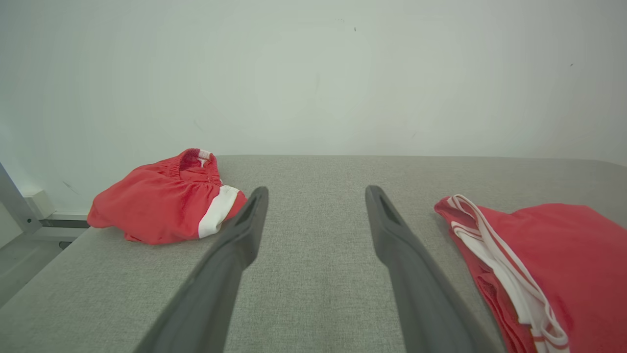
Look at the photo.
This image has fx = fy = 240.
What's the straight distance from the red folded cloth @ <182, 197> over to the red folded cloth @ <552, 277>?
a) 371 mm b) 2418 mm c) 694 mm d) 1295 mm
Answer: a
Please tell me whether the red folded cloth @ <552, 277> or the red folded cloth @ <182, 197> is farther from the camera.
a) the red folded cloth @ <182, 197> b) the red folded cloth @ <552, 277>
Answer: a
